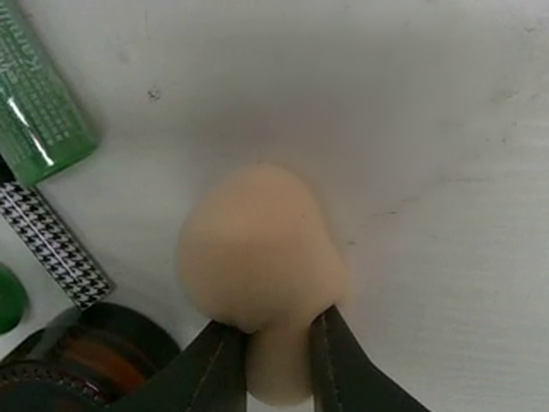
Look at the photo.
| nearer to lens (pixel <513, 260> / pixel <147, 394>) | Pixel <147, 394> |
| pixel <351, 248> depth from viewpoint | 0.15 m |
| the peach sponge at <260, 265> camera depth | 0.14 m |
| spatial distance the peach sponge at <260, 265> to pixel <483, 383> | 0.06 m |
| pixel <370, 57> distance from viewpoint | 0.14 m |
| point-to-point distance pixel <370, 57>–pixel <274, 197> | 0.04 m |
